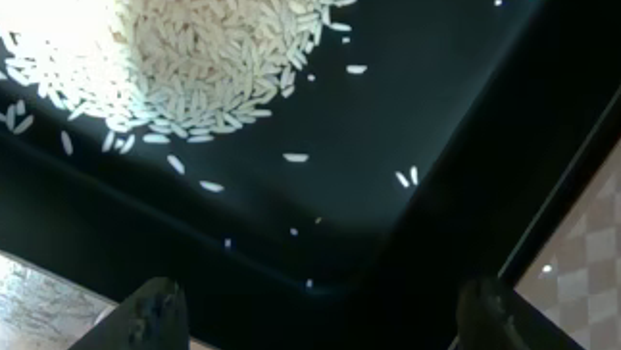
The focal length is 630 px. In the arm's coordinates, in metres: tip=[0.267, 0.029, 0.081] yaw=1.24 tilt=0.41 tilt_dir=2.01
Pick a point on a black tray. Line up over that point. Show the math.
Black tray: pixel (481, 95)
Going straight down, the gripper lands at: (219, 152)
Offset right in the picture ≈ 0.083 m
Offset up in the picture ≈ 0.013 m
Picture right, in the arm's axes = (cos(yaw), sin(yaw)) = (cos(1.24), sin(1.24)) = (0.325, 0.946)
Picture up, in the arm's axes = (-sin(yaw), cos(yaw)) = (-0.946, 0.325)
Move = offset right · picture right + offset up · picture up = 0.083 · (0.325, 0.946) + 0.013 · (-0.946, 0.325) = (0.015, 0.083) m
Goal = tip + move = (0.267, 0.029) + (0.015, 0.083) = (0.282, 0.112) m
Length of the move = √(0.015² + 0.083²) = 0.084 m
Lined up to begin with (within 0.02 m)? 0.084 ≥ 0.02, so no
